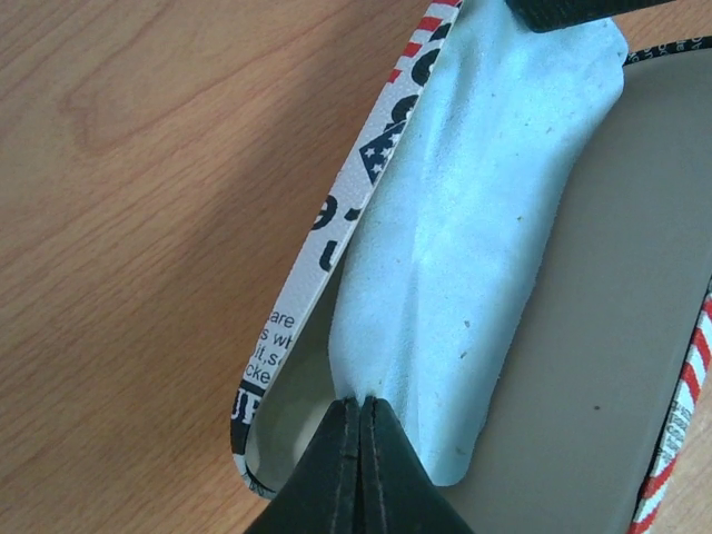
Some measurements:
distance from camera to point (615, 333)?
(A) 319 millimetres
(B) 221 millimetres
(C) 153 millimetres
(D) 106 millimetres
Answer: D
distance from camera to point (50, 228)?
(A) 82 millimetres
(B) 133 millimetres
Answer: B
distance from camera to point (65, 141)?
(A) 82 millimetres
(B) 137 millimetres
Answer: B
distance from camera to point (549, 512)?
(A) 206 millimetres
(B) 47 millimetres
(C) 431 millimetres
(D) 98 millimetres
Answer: D
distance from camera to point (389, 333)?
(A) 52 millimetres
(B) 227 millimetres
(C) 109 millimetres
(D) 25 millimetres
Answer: C
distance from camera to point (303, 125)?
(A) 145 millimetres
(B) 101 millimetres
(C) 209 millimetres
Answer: A
